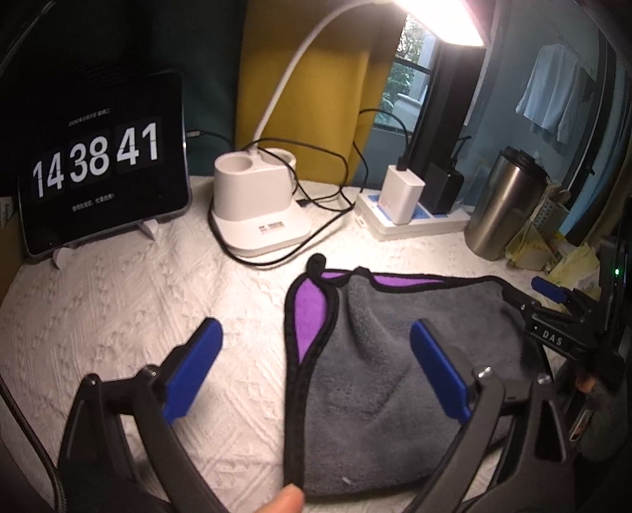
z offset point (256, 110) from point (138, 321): 71 mm.
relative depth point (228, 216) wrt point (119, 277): 64 mm.
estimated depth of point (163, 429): 43 mm.
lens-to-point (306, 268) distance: 226 mm.
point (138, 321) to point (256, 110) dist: 241 mm.
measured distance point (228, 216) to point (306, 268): 100 mm.
